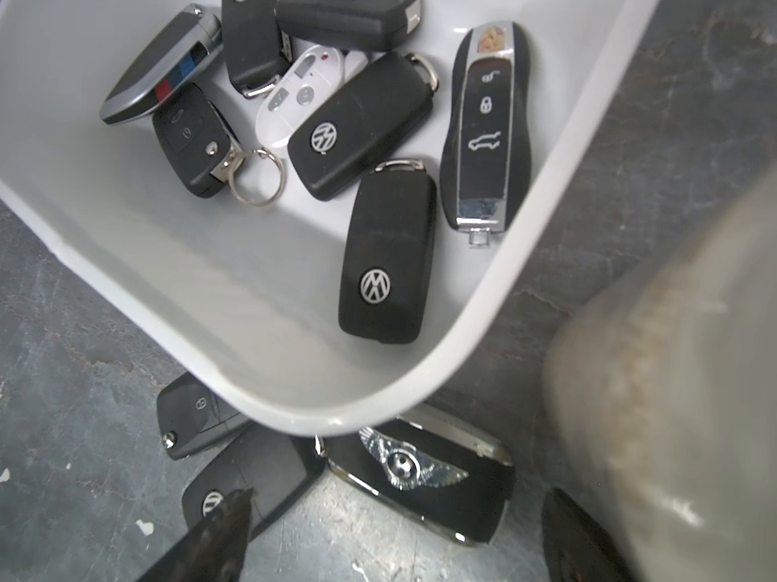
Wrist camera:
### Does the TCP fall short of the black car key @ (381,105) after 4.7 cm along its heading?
yes

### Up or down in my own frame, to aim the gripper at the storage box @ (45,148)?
up

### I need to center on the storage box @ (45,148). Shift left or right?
left

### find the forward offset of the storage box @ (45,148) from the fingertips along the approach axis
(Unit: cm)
11.1 cm

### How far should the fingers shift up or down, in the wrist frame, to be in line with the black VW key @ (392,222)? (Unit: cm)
up: 5.4 cm

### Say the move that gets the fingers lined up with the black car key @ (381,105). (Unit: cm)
left: 0.8 cm, up: 9.1 cm

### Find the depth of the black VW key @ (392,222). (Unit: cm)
13.0 cm

